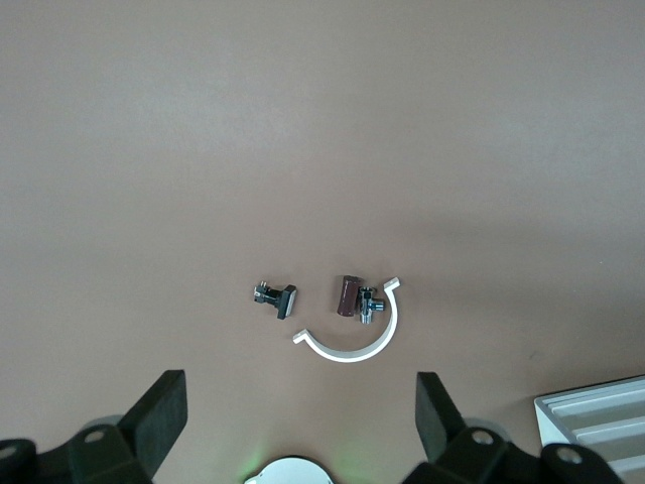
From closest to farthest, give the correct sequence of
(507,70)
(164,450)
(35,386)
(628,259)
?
(164,450)
(507,70)
(628,259)
(35,386)

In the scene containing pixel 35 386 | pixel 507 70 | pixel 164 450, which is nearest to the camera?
pixel 164 450

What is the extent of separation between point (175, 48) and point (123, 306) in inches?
16.64

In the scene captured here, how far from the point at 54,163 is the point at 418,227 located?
58.7 centimetres

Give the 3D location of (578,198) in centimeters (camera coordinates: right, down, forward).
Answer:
(39.2, -7.5, 59.9)

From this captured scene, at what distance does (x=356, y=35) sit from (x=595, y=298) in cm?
56.0

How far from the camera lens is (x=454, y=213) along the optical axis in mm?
611

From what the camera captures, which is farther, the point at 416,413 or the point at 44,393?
the point at 44,393

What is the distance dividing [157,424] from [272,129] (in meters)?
0.526

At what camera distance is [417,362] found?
26.18 inches

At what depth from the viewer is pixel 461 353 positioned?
0.659m

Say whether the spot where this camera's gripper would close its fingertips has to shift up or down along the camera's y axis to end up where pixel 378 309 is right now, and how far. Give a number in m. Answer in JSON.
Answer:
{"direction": "down", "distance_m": 0.039}

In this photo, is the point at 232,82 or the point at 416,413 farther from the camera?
the point at 232,82

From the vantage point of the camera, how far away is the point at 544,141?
0.584 metres

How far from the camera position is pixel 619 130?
22.71 inches

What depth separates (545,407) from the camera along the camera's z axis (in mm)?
640

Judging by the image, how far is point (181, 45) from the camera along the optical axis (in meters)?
0.573

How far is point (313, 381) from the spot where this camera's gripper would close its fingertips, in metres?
0.543

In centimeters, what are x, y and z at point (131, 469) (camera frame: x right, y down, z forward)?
(-4.3, 4.9, 8.5)

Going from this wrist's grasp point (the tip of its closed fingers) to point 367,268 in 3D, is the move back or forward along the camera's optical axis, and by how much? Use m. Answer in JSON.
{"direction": "forward", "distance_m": 0.470}

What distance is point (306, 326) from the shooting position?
0.659 m

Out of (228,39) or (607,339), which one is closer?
(228,39)

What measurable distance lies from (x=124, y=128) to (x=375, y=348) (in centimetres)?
52.8

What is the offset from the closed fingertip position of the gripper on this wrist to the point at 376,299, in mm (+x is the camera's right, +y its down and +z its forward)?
(93, 25, 472)

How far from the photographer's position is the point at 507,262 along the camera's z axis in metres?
0.624

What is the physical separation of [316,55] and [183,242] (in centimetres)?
35.6

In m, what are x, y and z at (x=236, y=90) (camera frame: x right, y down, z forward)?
(-0.134, -0.234, 0.584)
